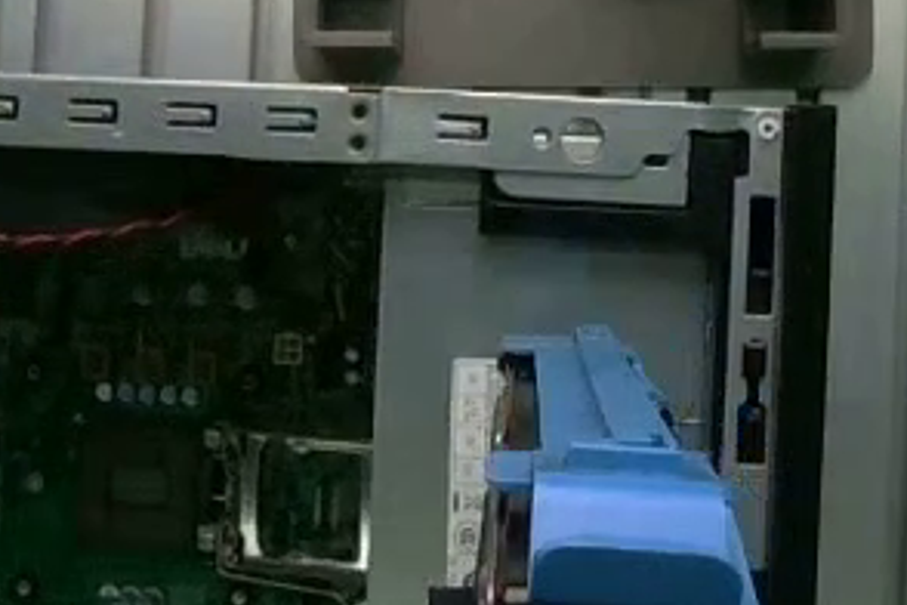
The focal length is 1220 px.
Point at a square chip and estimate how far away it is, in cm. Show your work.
Location: (140, 470)
Edges: (137, 427), (137, 547)
Apparent span = 547 - 427 = 120 px
Actual span ≈ 4.2 cm
Depth = focal length × actual span / apparent span = 1220 × 4.2 / 120 = 42.7 cm
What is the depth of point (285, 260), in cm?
42.3
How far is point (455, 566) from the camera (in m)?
0.282
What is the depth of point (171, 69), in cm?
44.5
